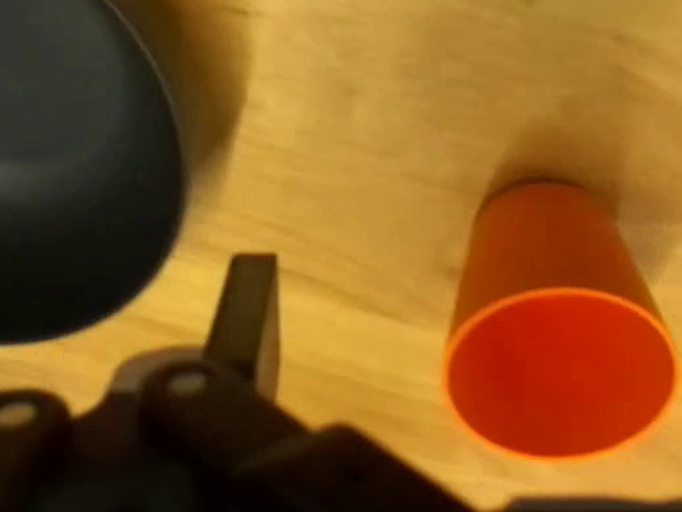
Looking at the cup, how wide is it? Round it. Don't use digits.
Seven centimetres

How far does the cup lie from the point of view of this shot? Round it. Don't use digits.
Thirty-seven centimetres

